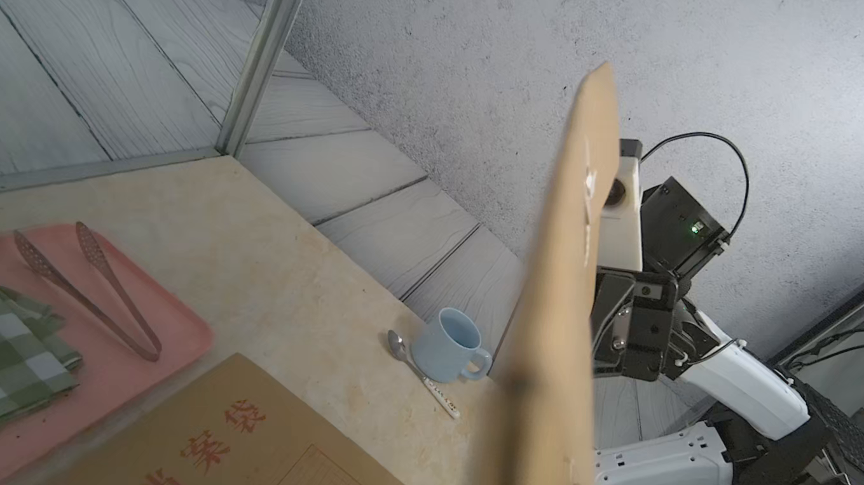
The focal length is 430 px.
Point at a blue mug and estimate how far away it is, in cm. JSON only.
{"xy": [446, 349], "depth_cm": 72.9}
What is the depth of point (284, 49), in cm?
76.8
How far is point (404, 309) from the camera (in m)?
0.830
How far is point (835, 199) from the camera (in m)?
0.636
